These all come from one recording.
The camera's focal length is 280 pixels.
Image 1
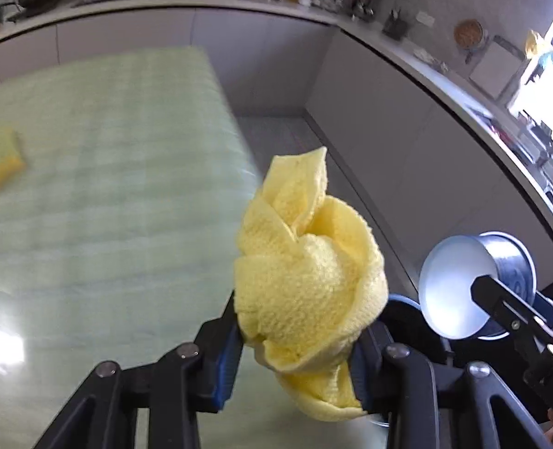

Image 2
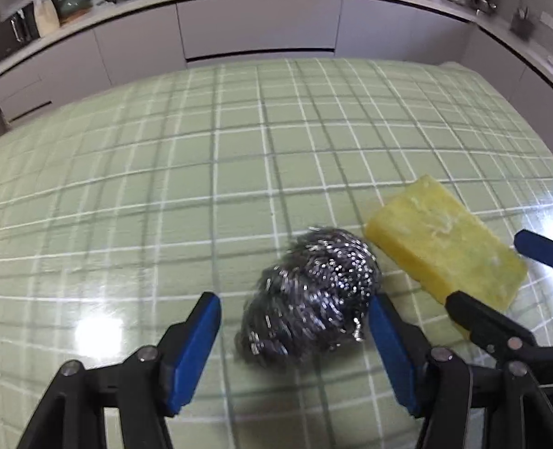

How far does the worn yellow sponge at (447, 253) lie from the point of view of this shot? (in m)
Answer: Around 0.13 m.
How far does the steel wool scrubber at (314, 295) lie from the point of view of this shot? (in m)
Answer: Somewhere near 0.11 m.
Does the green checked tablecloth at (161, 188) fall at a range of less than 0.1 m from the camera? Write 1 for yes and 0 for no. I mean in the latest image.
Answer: 0
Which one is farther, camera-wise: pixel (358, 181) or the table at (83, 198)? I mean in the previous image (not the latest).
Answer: Pixel (358, 181) is further.
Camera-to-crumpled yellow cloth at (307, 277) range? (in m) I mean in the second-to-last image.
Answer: The camera is 0.09 m from the crumpled yellow cloth at (307, 277).
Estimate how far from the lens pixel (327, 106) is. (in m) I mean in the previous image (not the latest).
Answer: That's 1.66 m.
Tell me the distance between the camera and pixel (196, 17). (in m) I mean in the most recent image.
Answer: Estimated at 0.98 m.
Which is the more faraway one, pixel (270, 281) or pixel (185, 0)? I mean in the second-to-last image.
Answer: The farther one is pixel (185, 0).
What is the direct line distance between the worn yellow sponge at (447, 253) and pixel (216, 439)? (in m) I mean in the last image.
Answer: Looks like 0.16 m.
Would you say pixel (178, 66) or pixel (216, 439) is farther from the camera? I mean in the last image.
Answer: The more distant is pixel (178, 66).
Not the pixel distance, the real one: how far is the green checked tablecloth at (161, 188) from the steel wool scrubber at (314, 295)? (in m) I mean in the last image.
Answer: Approximately 0.13 m.
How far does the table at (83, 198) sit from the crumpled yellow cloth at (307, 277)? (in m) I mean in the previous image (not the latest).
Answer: 0.20 m
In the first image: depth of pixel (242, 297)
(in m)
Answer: 0.09 m or so.
